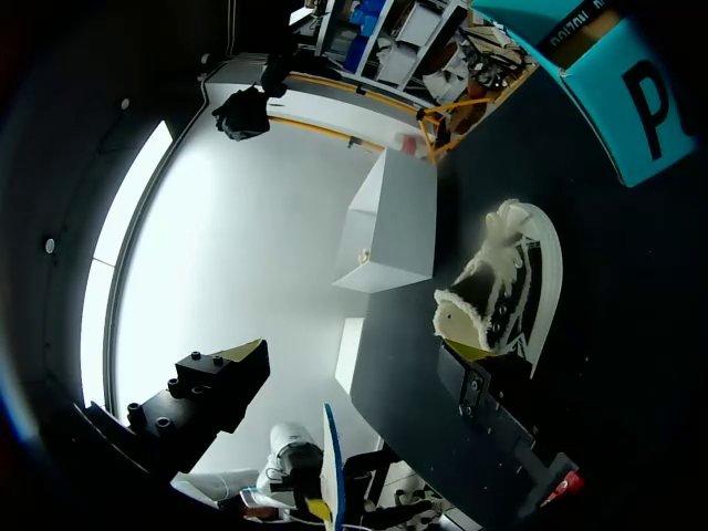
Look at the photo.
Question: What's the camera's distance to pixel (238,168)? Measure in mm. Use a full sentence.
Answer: Pixel (238,168) lies at roughly 1628 mm from the camera.

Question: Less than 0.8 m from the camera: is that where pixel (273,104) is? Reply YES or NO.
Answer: NO

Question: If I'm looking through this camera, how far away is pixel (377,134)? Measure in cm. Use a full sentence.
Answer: The camera sees pixel (377,134) at a depth of 204.2 cm.

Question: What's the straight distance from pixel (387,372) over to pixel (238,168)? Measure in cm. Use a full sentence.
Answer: The distance separating pixel (387,372) and pixel (238,168) is roughly 183.0 cm.

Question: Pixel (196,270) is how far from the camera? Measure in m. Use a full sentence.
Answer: The distance between the lens and pixel (196,270) is 1.419 m.

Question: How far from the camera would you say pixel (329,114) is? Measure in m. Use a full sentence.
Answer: From the viewpoint of this photo, pixel (329,114) is 1.846 m away.

